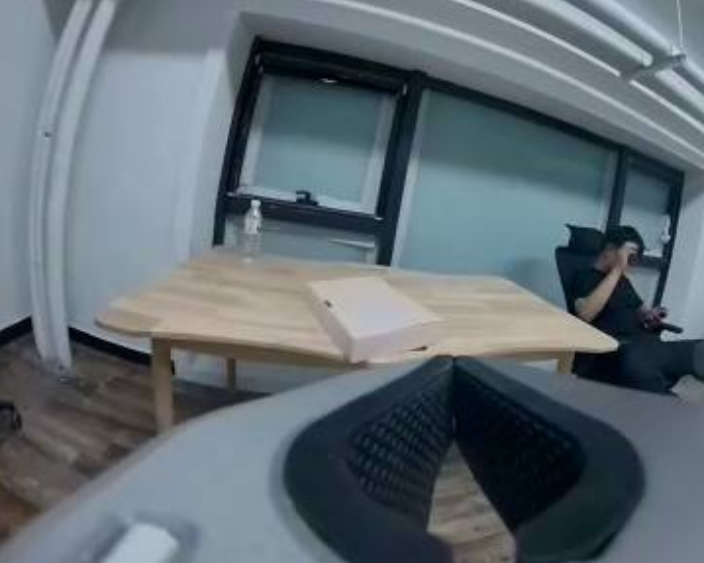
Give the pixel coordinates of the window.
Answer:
(493, 187)

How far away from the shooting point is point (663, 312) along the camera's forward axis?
3.051ft

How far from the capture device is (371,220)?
161.9cm

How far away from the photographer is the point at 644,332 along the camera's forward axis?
1019 mm

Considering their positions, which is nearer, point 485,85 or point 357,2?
point 357,2

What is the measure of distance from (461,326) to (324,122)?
1315 millimetres

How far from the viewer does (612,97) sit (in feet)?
3.59

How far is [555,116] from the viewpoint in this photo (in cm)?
139.0

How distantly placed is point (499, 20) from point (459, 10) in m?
0.20

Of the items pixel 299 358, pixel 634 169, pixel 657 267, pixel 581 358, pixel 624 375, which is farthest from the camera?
pixel 657 267

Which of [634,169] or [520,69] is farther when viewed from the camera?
[634,169]

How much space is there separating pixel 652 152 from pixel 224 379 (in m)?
3.23

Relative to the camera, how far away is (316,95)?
147.9 cm

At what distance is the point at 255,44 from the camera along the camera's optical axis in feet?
4.31

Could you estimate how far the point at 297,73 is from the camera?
1392 mm

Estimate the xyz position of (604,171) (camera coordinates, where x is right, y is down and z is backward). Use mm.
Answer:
(1851, -763, -1557)

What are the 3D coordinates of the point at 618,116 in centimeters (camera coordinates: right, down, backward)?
(159.1, -97.2, -112.6)

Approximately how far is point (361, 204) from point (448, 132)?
2.207 feet
